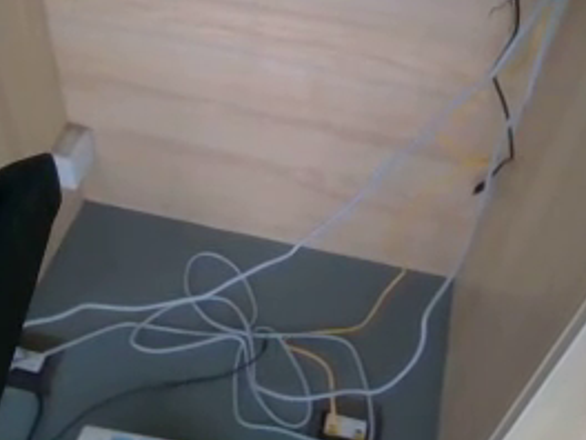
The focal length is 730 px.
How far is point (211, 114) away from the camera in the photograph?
119.9cm

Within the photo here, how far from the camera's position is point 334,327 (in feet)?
4.306

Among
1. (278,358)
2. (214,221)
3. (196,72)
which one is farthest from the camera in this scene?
(214,221)

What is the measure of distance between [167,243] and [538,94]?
2.429ft

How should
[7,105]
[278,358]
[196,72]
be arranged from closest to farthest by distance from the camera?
[7,105] < [196,72] < [278,358]

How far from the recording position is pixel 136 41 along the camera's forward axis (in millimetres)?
1113

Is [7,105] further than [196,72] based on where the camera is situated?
No

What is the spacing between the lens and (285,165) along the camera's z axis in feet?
4.120

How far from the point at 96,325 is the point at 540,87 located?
2.743 ft

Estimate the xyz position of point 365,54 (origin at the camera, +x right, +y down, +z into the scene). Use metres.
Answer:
(0.104, -0.242, 1.057)

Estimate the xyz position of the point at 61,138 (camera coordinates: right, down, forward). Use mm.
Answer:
(-400, -139, 1241)

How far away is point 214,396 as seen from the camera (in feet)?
4.031

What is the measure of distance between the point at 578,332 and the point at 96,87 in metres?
0.851

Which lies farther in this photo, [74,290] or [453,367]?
[74,290]

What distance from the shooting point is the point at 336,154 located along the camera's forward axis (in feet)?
3.983

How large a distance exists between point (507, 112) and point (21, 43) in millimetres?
709

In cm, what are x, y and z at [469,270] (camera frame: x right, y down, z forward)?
(29.1, 8.3, 120.7)

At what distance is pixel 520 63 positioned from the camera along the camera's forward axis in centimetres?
100.5

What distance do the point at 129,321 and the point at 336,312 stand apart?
372 millimetres

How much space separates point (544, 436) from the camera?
2.709 feet

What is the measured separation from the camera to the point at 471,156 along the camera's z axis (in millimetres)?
1154

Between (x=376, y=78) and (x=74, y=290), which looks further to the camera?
(x=74, y=290)

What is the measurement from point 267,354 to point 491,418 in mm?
469
